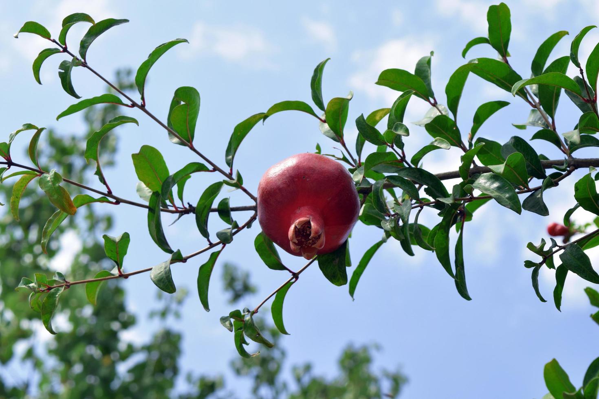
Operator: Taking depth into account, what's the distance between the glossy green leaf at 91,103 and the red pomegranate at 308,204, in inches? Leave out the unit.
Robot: 8.4
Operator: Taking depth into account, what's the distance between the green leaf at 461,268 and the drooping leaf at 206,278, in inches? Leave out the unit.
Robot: 8.3
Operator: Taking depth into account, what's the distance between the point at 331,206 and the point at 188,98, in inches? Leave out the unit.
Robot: 6.5
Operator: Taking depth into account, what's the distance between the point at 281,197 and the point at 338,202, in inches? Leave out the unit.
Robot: 1.7
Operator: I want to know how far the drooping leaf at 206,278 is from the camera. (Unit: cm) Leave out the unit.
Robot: 67.8
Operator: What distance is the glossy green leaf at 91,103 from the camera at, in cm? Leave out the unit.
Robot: 67.5
